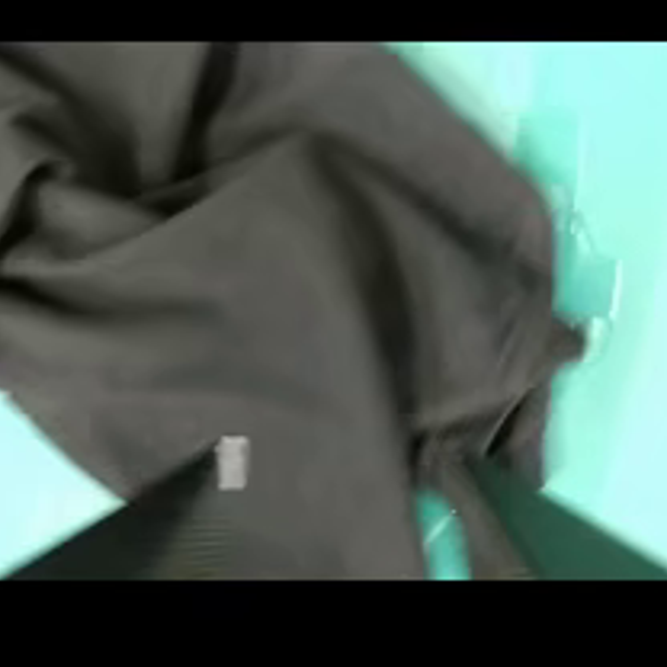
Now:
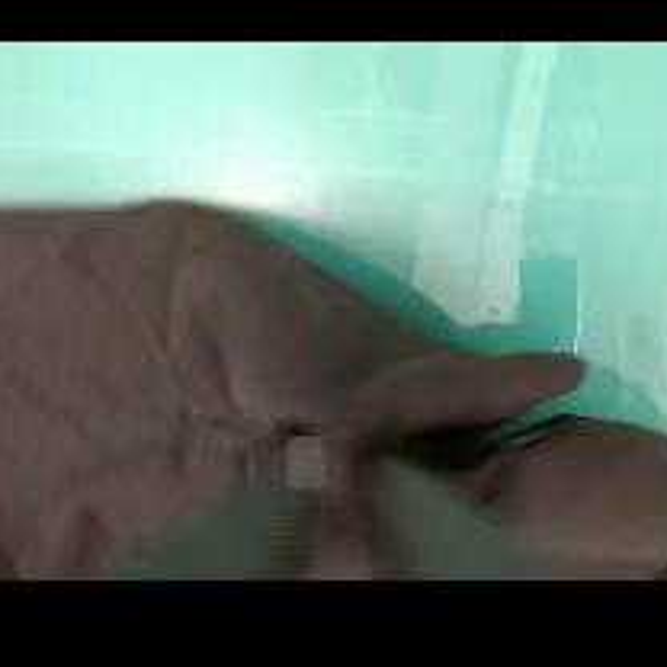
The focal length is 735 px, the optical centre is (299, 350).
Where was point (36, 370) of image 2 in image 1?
out of view
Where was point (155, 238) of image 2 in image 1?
out of view
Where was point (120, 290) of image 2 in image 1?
out of view
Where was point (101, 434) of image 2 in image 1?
out of view
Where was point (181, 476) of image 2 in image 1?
out of view
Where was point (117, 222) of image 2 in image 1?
out of view
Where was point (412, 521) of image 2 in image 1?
on the gripper
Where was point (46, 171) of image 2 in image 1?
out of view
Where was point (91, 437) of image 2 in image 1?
out of view
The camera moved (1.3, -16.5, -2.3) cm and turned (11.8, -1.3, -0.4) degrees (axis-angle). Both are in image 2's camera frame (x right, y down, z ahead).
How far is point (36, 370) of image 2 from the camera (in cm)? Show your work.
In image 1: out of view, so can't triangulate
Depth by eye ≈ 31.5 cm
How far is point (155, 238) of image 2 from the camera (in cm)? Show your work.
In image 1: out of view, so can't triangulate
Depth by eye ≈ 28.6 cm
